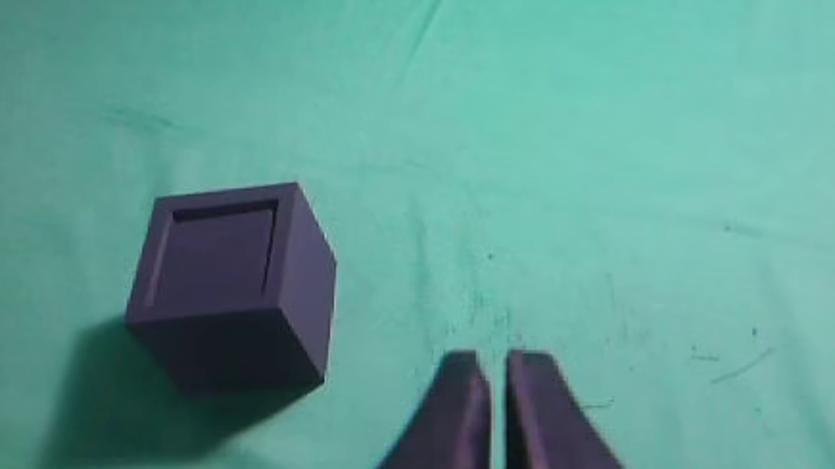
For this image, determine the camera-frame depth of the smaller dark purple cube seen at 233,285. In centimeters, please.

Looks like 46.4 cm.

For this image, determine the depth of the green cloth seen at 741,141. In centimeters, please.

Looks like 57.8 cm.

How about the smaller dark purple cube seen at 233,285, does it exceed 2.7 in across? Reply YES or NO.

YES.

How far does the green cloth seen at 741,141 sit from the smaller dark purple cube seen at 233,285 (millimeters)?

It comes to 311 mm.

